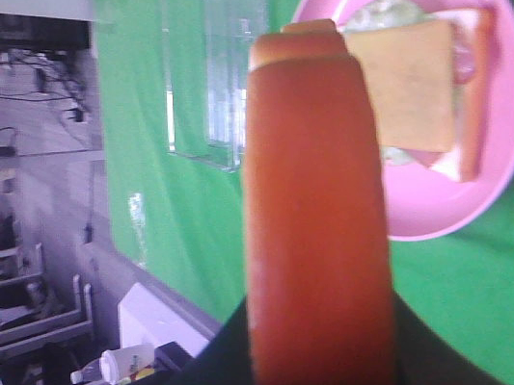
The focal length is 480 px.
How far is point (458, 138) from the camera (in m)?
0.307
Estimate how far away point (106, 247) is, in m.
2.640
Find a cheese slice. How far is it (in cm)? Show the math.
Pixel: (406, 61)
Opposite edges: (398, 27), (402, 147)
Size in pixels = sqrt((402 - 398)^2 + (147 - 27)^2) = 120 px
Actual size: about 8.0 cm
Depth = focal length * actual size / size in pixels = 480 * 8.0 / 120 = 32.0 cm
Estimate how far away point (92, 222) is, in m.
2.745
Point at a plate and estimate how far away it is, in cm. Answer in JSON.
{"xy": [429, 205], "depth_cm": 34.4}
